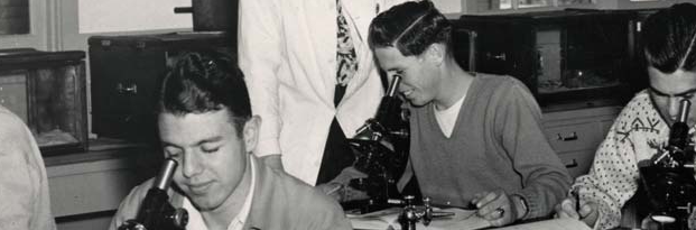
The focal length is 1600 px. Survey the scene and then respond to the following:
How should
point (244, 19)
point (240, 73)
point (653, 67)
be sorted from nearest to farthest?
point (240, 73) → point (653, 67) → point (244, 19)

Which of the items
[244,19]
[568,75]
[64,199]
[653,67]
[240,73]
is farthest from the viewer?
[568,75]

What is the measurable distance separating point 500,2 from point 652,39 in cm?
356

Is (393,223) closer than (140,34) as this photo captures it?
Yes

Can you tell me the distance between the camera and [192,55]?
3027 mm

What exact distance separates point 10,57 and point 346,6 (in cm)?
125

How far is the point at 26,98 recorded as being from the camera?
553 cm

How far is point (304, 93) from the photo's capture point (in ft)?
16.1

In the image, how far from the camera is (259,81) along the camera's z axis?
4763 millimetres

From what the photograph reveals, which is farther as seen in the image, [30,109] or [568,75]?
[568,75]

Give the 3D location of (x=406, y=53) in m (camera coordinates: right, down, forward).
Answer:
(0.16, -0.17, 4.35)

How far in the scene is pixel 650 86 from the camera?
169 inches

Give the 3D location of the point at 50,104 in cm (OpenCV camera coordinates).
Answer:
(-101, -3, 561)

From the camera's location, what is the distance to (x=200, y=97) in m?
2.98

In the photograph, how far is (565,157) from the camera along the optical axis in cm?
680

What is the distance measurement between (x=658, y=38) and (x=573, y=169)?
2.91 meters

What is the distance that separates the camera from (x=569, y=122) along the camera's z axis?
6.84 metres

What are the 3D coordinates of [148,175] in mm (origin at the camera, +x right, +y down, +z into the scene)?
(-729, 223, 6005)

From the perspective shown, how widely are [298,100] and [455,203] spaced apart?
667mm

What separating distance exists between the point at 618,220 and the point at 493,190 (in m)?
0.39

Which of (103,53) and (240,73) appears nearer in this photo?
(240,73)

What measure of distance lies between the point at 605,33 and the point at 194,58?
421 cm

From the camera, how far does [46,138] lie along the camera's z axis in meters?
5.64
